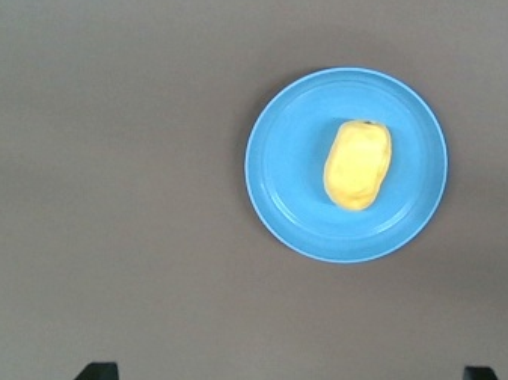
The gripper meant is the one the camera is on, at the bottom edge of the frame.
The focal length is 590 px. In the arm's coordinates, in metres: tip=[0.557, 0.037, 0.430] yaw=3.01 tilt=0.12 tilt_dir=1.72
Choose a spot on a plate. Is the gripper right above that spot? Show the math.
Plate: pixel (285, 181)
Spot straight below the gripper: (305, 127)
Gap right in the picture: about -0.020 m
Gap up in the picture: about -0.054 m
Picture right, in the arm's axes = (cos(yaw), sin(yaw)) = (cos(3.01), sin(3.01)) = (-0.991, 0.131)
Picture up, in the arm's axes = (-sin(yaw), cos(yaw)) = (-0.131, -0.991)
Move = gap right * picture right + gap up * picture up = -0.020 * (-0.991, 0.131) + (-0.054) * (-0.131, -0.991) = (0.027, 0.051) m
Target = tip + move = (0.557, 0.037) + (0.027, 0.051) = (0.584, 0.088) m
Distance to move = sqrt(0.027^2 + 0.051^2) = 0.058 m
Lined up (within 0.02 m)? 0.058 >= 0.02, so no
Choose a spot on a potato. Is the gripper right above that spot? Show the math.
Potato: pixel (358, 166)
Spot straight below the gripper: (305, 127)
Gap right in the picture: about 0.048 m
Gap up in the picture: about -0.031 m
Picture right, in the arm's axes = (cos(yaw), sin(yaw)) = (cos(3.01), sin(3.01)) = (-0.991, 0.131)
Picture up, in the arm's axes = (-sin(yaw), cos(yaw)) = (-0.131, -0.991)
Move = gap right * picture right + gap up * picture up = 0.048 * (-0.991, 0.131) + (-0.031) * (-0.131, -0.991) = (-0.044, 0.037) m
Target = tip + move = (0.557, 0.037) + (-0.044, 0.037) = (0.513, 0.074) m
Distance to move = sqrt((-0.044)^2 + 0.037^2) = 0.057 m
Lined up (within 0.02 m)? 0.057 >= 0.02, so no
